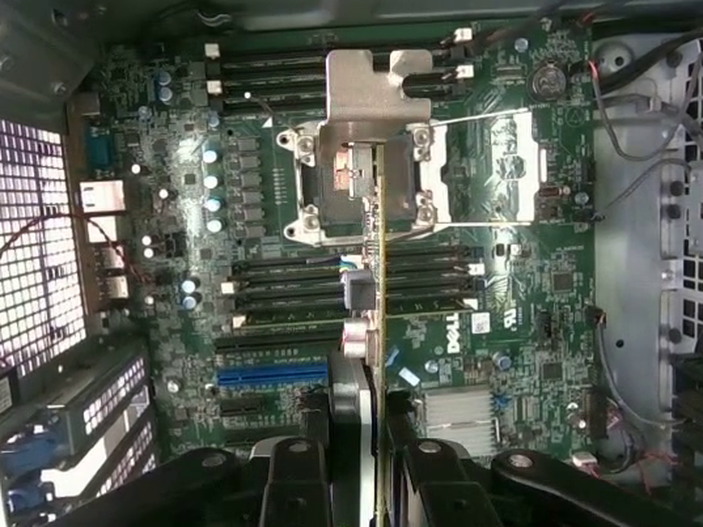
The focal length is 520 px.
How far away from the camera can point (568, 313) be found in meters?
0.34

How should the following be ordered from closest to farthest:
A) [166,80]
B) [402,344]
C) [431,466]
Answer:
[431,466] → [166,80] → [402,344]

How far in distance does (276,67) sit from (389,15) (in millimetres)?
72

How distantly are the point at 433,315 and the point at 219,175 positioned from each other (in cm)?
15.9

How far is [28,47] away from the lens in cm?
19.6

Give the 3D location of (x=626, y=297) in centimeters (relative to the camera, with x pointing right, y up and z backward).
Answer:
(18.3, -2.3, -35.1)

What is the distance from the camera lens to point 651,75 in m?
0.34

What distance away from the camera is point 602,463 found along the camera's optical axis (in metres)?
0.35

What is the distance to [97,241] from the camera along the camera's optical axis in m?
0.28

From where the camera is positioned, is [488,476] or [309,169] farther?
[309,169]

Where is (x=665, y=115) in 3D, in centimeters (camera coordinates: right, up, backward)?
(20.1, 9.5, -33.7)

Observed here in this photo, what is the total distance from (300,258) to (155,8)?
15.7 centimetres

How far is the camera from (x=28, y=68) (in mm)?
205

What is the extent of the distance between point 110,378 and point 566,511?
233mm

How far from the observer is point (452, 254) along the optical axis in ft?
1.06

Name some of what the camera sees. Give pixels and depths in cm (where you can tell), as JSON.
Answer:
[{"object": "socket", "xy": [398, 179], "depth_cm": 31.4}, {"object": "gpu", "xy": [380, 264]}]

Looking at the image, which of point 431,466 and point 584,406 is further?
point 584,406

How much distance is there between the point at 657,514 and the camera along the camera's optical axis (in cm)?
8.7
